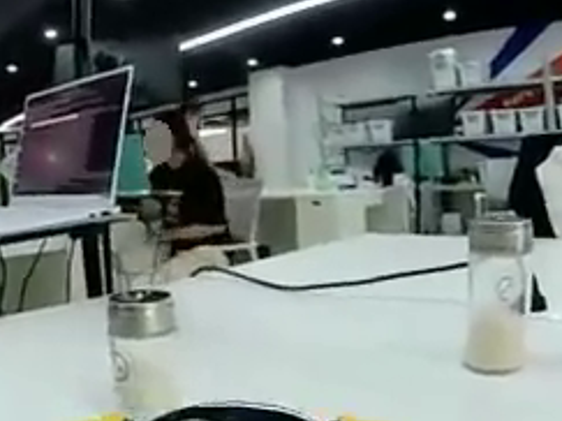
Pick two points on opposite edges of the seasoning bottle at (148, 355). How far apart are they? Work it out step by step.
Actual size ≈ 4.1 cm
Edges: (112, 357), (175, 354)
Size in pixels = sqrt((175 - 112)^2 + (357 - 354)^2) = 63 px
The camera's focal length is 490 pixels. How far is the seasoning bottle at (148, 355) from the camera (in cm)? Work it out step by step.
Depth = focal length * actual size / size in pixels = 490 * 4.1 / 63 = 31.9 cm
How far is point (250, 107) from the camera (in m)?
5.894
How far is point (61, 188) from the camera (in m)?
0.850
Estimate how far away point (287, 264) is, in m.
0.888
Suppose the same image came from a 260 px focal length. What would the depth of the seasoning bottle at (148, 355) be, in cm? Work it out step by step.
Depth = focal length * actual size / size in pixels = 260 * 4.1 / 63 = 16.9 cm
